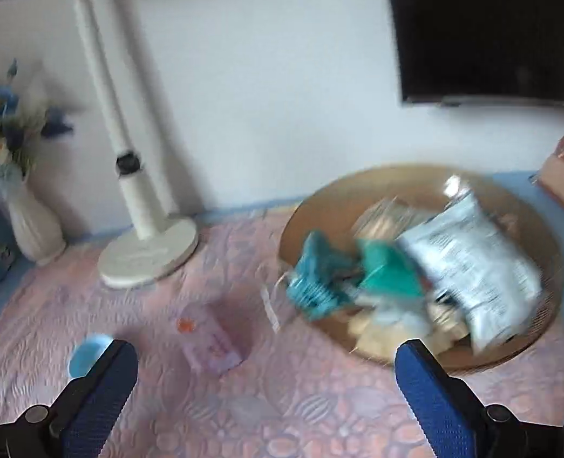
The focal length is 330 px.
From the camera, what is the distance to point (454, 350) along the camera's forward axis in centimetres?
21.6

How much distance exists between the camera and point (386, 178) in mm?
371

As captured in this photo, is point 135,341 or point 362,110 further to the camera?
point 362,110

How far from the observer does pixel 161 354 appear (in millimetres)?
304

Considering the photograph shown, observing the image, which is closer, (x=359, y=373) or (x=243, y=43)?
(x=359, y=373)

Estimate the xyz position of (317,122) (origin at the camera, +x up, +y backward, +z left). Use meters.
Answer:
(0.150, -0.449, -0.050)

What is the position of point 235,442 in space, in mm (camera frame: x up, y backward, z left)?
(-167, -222, 35)

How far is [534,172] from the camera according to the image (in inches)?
17.94

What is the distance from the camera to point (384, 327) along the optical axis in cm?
23.5

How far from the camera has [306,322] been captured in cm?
31.0

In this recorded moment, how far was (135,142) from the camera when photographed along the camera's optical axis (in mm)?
465

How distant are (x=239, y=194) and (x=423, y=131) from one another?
299mm

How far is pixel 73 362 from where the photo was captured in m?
0.287

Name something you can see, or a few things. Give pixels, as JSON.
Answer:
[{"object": "gold bowl", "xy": [552, 257]}]

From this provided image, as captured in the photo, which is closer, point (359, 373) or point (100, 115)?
point (359, 373)

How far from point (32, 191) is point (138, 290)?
1.156ft

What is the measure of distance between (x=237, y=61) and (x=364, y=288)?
1.086 feet

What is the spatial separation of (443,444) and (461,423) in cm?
1.1
